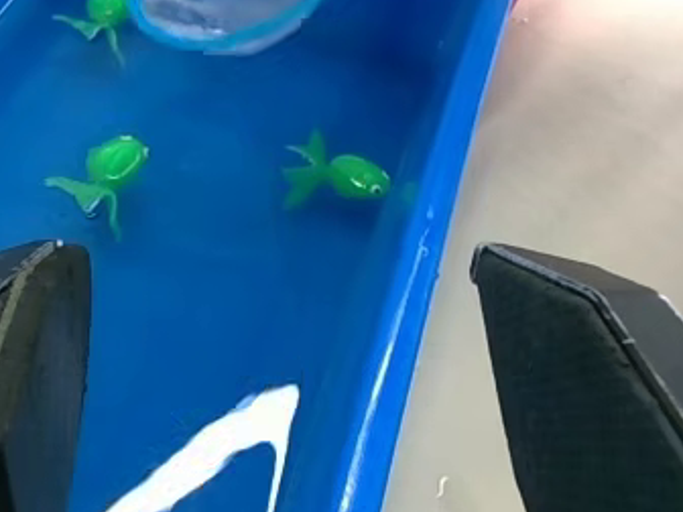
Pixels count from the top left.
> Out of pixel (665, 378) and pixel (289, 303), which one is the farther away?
Pixel (289, 303).
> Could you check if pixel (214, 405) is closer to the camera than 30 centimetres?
Yes.
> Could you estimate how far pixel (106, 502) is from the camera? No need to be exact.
~19 centimetres.
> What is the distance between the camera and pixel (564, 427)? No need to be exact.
~8 centimetres.
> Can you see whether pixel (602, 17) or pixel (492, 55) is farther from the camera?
Pixel (602, 17).
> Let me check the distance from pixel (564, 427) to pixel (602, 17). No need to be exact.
~39 centimetres.
